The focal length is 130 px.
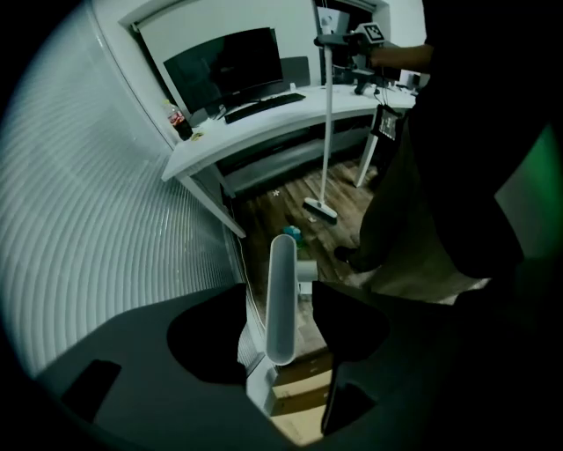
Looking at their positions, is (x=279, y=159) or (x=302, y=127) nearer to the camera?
(x=302, y=127)

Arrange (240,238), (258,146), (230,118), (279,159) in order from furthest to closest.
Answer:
(258,146)
(279,159)
(240,238)
(230,118)

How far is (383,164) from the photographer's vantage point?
109.2 cm

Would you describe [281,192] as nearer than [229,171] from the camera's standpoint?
Yes

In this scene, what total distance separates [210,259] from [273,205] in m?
0.693

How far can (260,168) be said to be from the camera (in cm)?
136.3

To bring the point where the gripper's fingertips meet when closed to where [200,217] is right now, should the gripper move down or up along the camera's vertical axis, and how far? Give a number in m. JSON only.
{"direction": "up", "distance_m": 0.087}

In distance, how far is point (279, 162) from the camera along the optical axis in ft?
4.427

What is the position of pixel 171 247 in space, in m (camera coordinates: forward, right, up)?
(0.432, -0.418, -0.096)

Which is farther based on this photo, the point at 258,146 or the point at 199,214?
the point at 258,146

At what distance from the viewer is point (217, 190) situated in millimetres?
1146

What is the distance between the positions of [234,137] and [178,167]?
0.255 meters

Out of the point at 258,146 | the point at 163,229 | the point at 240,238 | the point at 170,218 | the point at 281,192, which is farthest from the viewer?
the point at 258,146

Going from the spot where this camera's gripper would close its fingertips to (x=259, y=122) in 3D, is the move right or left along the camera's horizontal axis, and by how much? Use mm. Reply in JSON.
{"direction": "left", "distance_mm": 86}

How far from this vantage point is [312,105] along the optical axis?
49.9 cm

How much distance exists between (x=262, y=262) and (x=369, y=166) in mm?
1431

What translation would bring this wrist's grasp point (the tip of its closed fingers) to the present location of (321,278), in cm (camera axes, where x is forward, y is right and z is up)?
(71.1, 27.6, -32.2)

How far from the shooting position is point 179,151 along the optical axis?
1.739 ft

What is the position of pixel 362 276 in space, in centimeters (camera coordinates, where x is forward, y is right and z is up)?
(76.7, 56.4, -36.1)

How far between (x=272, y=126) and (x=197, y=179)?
63.0 centimetres

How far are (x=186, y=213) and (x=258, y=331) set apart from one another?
82.9 cm

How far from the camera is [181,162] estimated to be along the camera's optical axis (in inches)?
17.37

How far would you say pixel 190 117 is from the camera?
2.215ft

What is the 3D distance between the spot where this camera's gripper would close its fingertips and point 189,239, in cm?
63.1

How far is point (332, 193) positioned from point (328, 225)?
0.324 meters

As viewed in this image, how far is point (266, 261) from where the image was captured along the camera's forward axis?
3.105ft

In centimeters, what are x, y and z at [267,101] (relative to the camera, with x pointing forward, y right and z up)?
(56.6, -5.9, 65.2)
